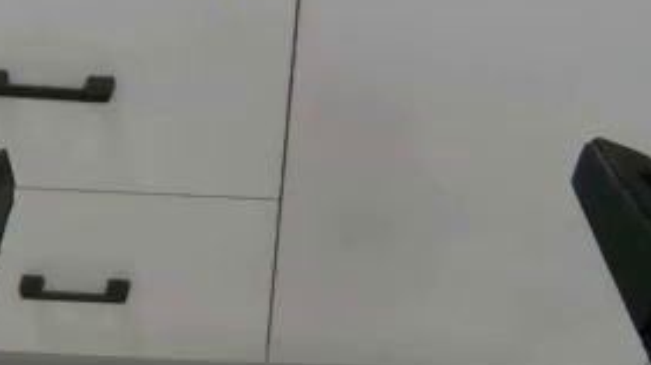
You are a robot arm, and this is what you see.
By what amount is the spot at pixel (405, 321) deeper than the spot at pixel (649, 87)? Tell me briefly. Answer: About 13.1 centimeters further away.
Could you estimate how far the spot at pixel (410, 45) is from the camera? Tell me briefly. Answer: I'd say 56.7 centimeters.
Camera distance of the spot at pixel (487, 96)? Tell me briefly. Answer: Its depth is about 59.7 centimeters.
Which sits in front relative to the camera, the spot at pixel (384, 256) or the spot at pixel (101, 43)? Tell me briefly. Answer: The spot at pixel (101, 43), it seems.
